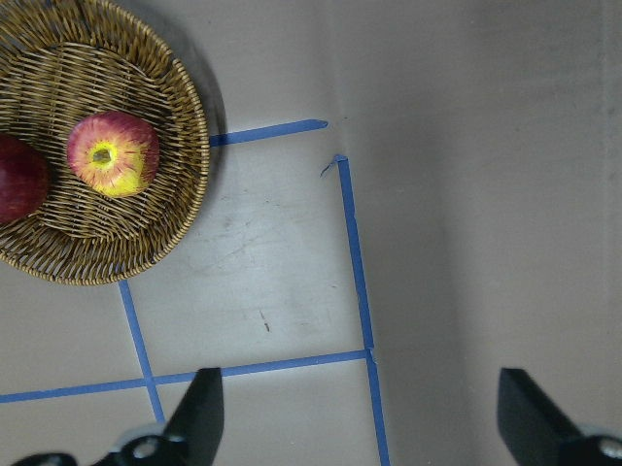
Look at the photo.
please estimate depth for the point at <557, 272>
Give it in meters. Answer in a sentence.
I'd estimate 0.447m.
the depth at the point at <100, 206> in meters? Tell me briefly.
Depth: 0.432m.
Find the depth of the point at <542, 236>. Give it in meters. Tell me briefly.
0.436m, roughly.
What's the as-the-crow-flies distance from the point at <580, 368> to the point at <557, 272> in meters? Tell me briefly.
approx 0.113m
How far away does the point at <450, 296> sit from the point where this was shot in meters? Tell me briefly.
0.452m or so.
